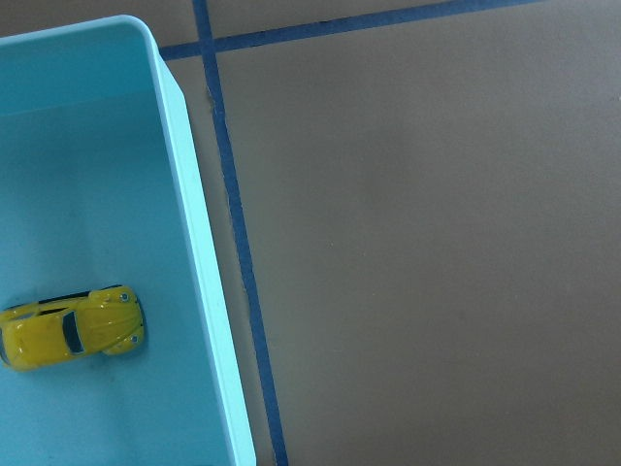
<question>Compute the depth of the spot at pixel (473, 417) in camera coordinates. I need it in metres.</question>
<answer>0.367 m</answer>
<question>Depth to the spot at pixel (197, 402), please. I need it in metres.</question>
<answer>0.347 m</answer>
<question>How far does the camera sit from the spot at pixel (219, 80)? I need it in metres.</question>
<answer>0.339 m</answer>
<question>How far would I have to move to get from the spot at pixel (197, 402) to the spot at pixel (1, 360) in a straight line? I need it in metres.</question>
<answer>0.149 m</answer>
